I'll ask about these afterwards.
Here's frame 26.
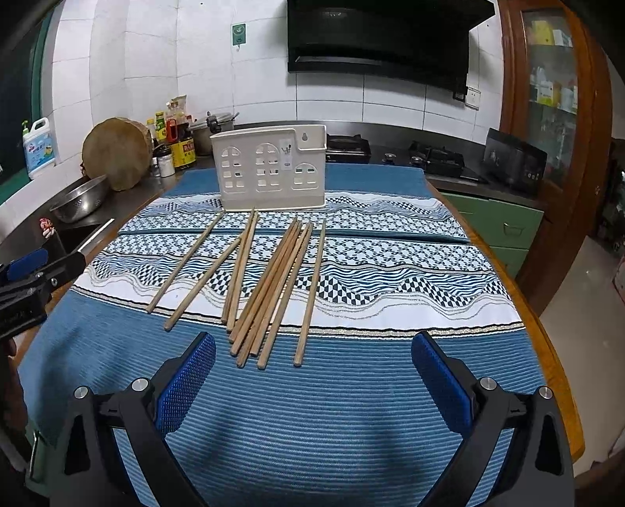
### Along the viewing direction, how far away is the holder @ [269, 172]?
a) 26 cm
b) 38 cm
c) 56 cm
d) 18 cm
b) 38 cm

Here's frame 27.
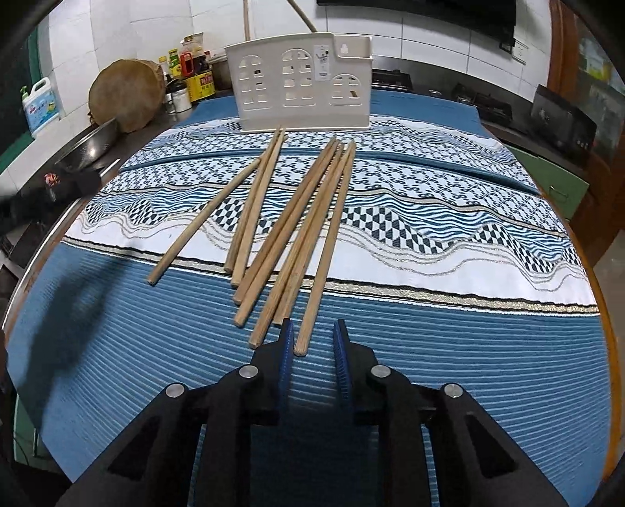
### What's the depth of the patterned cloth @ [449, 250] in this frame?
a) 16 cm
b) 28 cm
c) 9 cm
a) 16 cm

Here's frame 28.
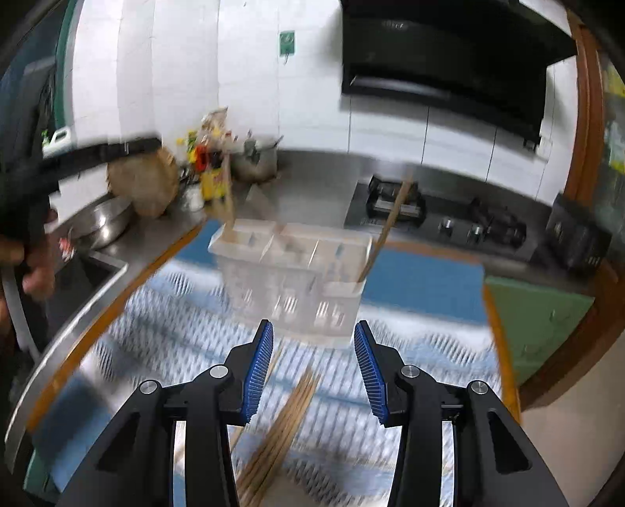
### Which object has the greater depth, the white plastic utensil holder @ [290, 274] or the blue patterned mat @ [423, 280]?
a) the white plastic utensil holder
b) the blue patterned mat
b) the blue patterned mat

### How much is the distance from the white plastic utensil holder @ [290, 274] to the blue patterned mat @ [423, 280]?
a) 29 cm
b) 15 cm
a) 29 cm

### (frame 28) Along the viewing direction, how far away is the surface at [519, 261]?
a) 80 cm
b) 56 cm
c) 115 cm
b) 56 cm

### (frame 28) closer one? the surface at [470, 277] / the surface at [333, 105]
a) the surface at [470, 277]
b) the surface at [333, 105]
a) the surface at [470, 277]

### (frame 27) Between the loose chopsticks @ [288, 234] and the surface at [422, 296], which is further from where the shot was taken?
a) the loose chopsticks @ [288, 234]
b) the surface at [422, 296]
a) the loose chopsticks @ [288, 234]

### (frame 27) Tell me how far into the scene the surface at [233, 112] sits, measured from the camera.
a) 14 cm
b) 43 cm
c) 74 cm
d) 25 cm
b) 43 cm

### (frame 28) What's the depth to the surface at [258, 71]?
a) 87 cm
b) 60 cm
a) 87 cm

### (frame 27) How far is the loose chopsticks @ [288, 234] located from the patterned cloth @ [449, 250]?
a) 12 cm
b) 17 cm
a) 12 cm

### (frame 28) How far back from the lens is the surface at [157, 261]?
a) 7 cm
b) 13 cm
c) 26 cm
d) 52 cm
d) 52 cm

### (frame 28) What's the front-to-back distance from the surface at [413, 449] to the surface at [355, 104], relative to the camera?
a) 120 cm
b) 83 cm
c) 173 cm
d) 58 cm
b) 83 cm

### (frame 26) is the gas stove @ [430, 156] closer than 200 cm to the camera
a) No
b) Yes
b) Yes

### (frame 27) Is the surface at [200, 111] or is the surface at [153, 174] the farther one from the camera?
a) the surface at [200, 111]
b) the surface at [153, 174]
a) the surface at [200, 111]

